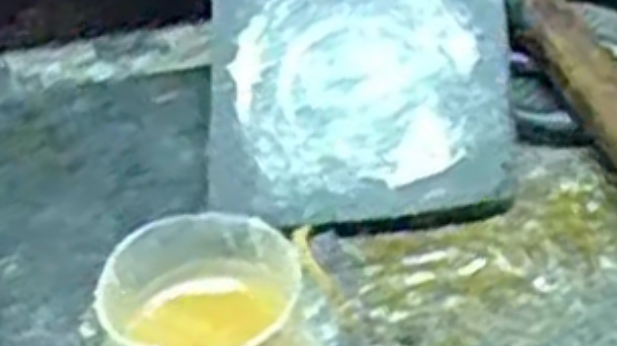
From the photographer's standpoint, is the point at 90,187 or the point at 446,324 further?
the point at 90,187

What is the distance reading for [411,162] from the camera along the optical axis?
1.804ft

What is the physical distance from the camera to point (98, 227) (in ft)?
1.817

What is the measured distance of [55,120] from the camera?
0.611m

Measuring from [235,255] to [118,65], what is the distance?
18.0 cm

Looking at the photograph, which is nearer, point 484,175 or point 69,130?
point 484,175

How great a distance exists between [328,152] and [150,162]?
7.3cm

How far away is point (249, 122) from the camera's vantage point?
0.566 metres

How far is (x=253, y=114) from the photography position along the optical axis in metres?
0.566

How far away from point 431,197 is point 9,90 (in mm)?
204

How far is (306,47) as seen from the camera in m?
0.573

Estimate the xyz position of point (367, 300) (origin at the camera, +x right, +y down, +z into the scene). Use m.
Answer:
(0.021, 0.046, 0.522)

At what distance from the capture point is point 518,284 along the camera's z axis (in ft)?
1.727

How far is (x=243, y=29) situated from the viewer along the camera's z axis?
578mm

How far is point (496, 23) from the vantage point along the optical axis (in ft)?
1.875

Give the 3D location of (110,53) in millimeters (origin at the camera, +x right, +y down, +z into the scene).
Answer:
(-89, -54, 653)

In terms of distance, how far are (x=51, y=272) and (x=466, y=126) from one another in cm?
16.6

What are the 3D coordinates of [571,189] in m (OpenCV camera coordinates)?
(0.102, 0.006, 0.553)

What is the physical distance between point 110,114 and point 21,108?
0.044m

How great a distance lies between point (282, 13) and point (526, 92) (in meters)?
0.107
